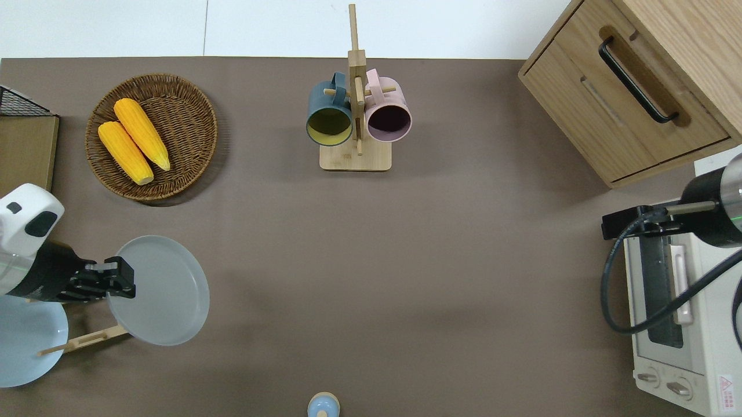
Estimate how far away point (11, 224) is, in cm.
43.8
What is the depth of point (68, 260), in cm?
49.8
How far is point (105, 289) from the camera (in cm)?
55.9
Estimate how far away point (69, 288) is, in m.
0.537
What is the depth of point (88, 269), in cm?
52.4
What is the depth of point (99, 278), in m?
0.541
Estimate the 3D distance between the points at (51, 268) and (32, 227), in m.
0.061
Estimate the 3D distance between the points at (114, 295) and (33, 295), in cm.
12.5
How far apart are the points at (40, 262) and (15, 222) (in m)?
0.056
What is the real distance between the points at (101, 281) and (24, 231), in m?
0.134
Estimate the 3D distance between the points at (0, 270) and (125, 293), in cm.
19.0
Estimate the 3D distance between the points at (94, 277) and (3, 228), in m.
0.126
